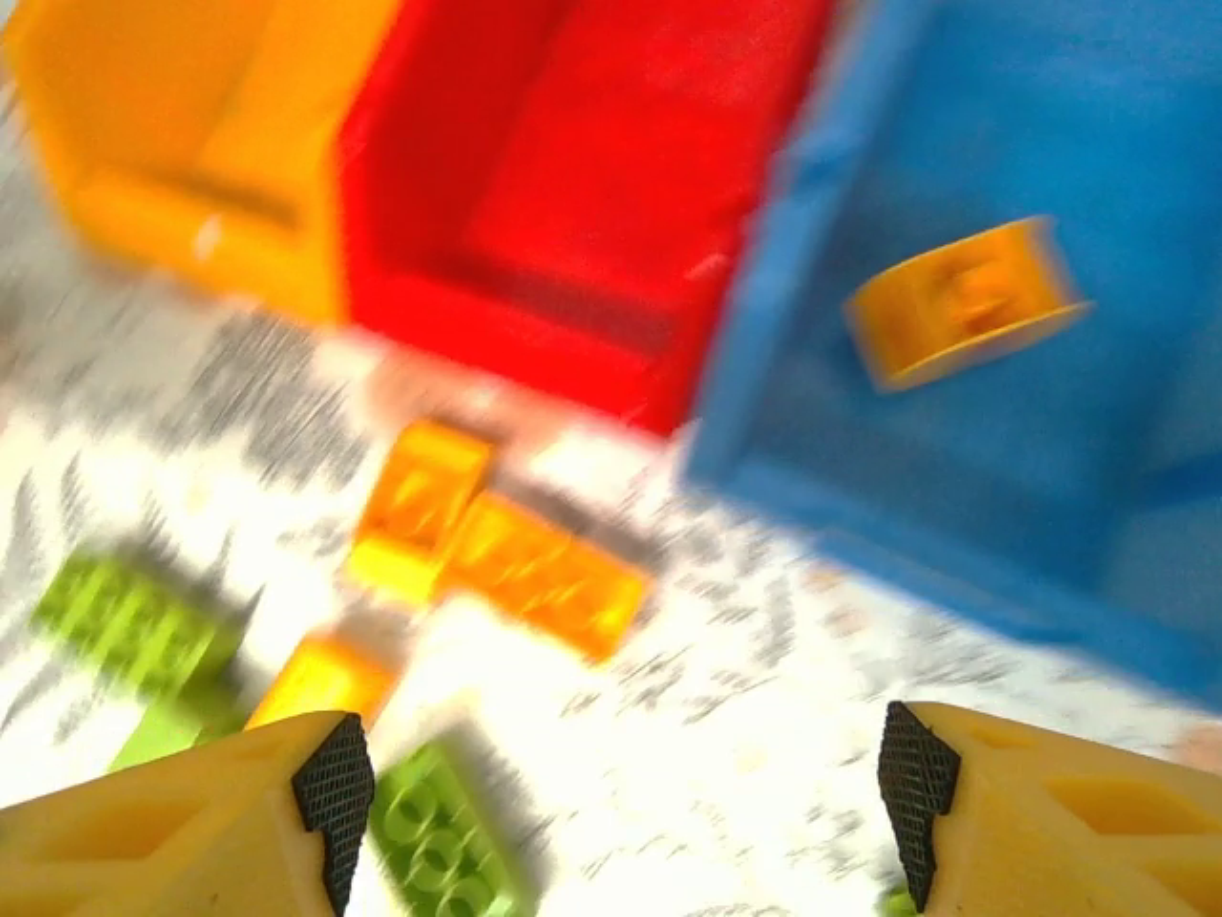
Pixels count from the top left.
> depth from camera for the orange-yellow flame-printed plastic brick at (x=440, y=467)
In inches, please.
Somewhere near 9.9 in.
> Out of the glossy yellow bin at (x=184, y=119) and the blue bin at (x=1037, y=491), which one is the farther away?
I'd go with the glossy yellow bin.
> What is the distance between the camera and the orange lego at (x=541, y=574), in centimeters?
24.2 cm or so.
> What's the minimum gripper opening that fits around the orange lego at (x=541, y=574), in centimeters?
Close to 3.1 cm.
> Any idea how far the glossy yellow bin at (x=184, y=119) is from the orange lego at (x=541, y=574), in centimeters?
Approximately 23.3 cm.
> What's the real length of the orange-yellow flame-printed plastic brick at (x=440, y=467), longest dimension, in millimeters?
58 mm or so.
